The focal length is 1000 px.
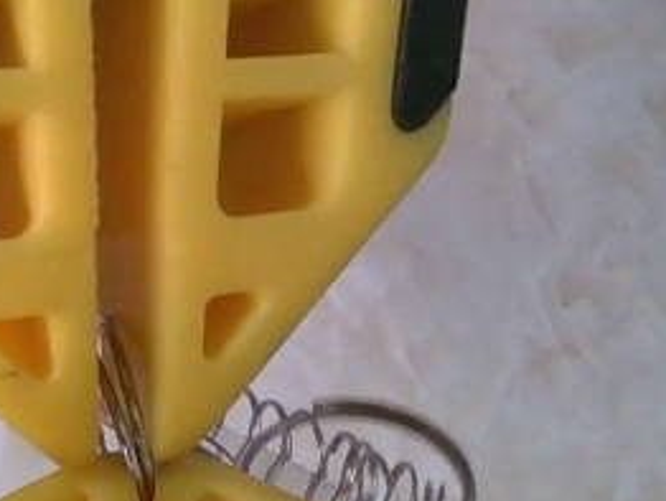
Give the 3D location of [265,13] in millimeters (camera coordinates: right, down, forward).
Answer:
(-6, -21, 86)

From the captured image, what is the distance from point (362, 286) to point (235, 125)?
0.31m

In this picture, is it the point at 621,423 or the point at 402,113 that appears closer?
the point at 402,113

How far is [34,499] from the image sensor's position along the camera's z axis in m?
0.08

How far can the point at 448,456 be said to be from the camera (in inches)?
15.02

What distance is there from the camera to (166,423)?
84 millimetres

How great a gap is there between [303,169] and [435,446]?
0.31 m

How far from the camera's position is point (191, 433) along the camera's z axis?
0.283 ft

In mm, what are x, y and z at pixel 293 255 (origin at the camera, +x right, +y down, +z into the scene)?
(-3, 0, 84)

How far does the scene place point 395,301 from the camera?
39.4 centimetres

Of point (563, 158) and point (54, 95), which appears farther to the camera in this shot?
point (563, 158)

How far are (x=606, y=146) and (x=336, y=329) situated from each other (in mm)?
125

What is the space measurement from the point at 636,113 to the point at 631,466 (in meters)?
0.13

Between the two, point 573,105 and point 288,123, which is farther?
point 573,105

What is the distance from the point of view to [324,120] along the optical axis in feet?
0.27

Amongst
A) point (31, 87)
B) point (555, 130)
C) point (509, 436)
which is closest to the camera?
point (31, 87)

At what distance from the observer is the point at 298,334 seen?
39.1 cm

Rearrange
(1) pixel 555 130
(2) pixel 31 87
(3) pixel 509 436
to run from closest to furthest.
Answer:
(2) pixel 31 87, (3) pixel 509 436, (1) pixel 555 130

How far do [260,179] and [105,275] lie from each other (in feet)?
0.05

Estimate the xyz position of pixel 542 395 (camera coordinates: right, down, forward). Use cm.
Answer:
(7.3, 5.1, 38.6)

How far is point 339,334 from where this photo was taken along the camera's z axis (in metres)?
0.39

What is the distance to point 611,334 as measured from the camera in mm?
391

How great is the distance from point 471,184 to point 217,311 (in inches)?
12.83
